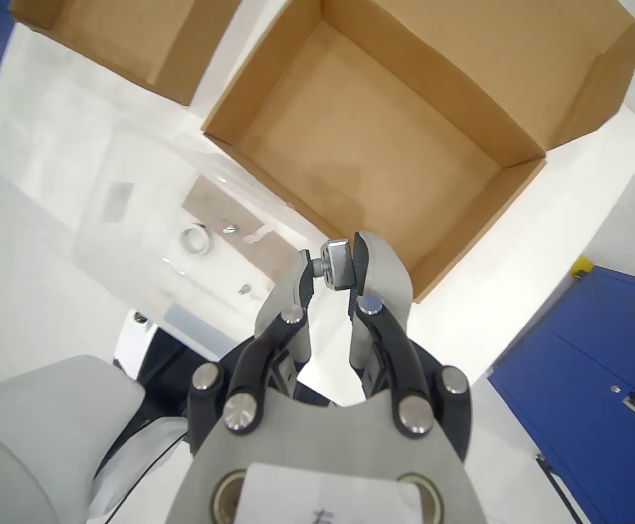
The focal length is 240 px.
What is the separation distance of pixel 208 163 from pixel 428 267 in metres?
0.338

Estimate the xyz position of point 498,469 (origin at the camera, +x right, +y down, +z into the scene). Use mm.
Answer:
(933, 1184, 1179)

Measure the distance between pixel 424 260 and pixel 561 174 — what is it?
21.4 centimetres

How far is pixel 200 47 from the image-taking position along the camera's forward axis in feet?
0.951

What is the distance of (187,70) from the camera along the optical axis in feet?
0.964

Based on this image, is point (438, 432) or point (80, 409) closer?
point (438, 432)

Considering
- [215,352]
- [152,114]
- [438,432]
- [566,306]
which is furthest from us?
[566,306]

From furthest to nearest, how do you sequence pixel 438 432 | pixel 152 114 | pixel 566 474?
pixel 566 474 > pixel 152 114 > pixel 438 432

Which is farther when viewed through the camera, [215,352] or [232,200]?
[232,200]

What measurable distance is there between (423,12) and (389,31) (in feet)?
0.125

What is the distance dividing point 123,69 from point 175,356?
0.807 metres

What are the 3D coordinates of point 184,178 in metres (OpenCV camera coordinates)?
(-0.209, -0.107, 0.348)

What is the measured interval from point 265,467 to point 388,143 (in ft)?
1.107

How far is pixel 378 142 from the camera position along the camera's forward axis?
1.026 feet

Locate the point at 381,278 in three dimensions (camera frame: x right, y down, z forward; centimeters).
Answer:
(2.5, 1.3, 10.4)

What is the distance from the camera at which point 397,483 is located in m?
0.045

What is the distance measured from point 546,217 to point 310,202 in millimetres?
321

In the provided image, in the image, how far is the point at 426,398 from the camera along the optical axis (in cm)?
6.1

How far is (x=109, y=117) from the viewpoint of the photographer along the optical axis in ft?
1.119

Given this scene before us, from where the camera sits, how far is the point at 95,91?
13.22 inches

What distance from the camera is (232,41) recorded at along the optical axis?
31.1cm

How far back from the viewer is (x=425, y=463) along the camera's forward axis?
50 millimetres

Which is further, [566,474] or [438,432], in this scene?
[566,474]
